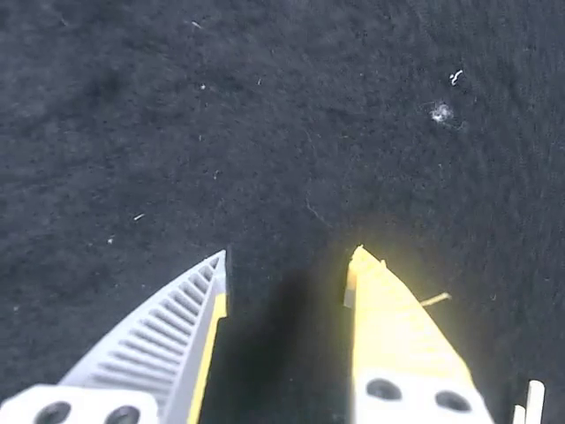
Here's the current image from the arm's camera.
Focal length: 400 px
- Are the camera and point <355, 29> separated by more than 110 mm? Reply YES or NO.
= YES
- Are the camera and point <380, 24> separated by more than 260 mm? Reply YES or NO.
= NO
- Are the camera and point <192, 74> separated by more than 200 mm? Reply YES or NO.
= NO
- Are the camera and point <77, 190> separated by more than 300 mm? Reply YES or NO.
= NO
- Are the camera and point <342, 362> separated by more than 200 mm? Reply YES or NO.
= NO
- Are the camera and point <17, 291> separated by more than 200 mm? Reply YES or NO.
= NO
